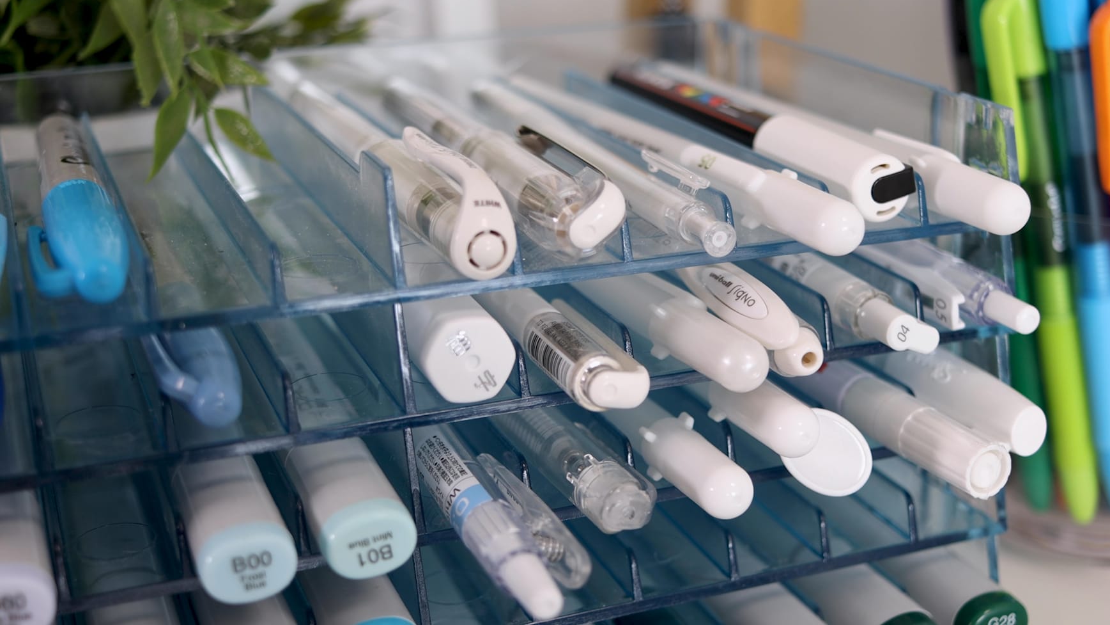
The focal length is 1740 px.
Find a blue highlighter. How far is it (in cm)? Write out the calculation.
Pixel: (77, 222)
Opposite edges: (57, 114), (89, 300)
Apparent size = sqrt((89 - 57)^2 + (300 - 114)^2) = 189 px
Real size: about 4.2 cm
Depth = focal length * real size / apparent size = 1740 * 4.2 / 189 = 38.7 cm
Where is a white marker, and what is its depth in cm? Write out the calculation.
Pixel: (918, 154)
Opposite edges: (660, 62), (1028, 217)
Apparent size = sqrt((1028 - 660)^2 + (217 - 62)^2) = 399 px
Real size: about 9.4 cm
Depth = focal length * real size / apparent size = 1740 * 9.4 / 399 = 41.0 cm
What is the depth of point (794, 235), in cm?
39.3
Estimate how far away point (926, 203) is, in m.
0.414
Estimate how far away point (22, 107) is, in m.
0.501
